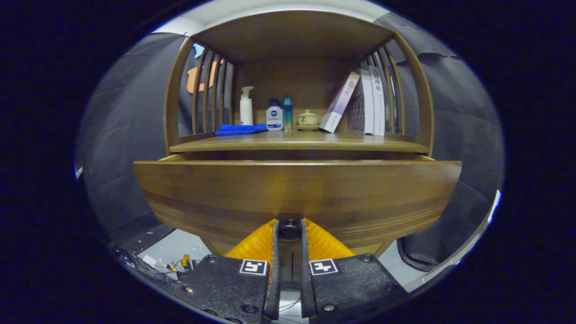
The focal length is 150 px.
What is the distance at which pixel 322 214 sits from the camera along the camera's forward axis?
0.441 feet

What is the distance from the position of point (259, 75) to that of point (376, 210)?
0.638 m

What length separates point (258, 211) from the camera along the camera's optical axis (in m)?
0.137

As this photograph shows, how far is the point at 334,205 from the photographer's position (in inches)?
5.15

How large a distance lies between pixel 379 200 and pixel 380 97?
371mm

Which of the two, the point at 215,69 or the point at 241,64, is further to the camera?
the point at 241,64

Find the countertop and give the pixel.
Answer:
(252, 145)

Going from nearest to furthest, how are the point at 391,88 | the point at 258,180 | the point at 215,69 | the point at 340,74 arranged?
the point at 258,180, the point at 391,88, the point at 215,69, the point at 340,74

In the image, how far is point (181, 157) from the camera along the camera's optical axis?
239 millimetres

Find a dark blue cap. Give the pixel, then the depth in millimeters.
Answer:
(273, 103), 492 millimeters

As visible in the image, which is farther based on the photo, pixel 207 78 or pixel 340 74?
pixel 340 74

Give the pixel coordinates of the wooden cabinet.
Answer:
(297,40)

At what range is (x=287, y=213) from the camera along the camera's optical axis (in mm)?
135

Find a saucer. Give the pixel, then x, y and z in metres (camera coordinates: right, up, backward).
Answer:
(308, 128), at (0.052, 0.133, -0.462)

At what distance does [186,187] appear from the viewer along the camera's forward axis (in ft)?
0.443

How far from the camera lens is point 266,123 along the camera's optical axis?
55.2 centimetres

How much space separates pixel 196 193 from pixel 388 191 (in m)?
0.210

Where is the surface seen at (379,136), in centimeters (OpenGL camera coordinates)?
(24.2, 8.7, -34.1)

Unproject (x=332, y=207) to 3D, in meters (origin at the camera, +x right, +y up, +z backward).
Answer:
(0.039, -0.049, -0.131)

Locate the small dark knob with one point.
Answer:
(290,228)

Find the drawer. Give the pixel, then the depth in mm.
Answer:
(297,189), 127 mm

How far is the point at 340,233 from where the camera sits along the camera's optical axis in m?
0.144

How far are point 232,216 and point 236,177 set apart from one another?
2.25 inches
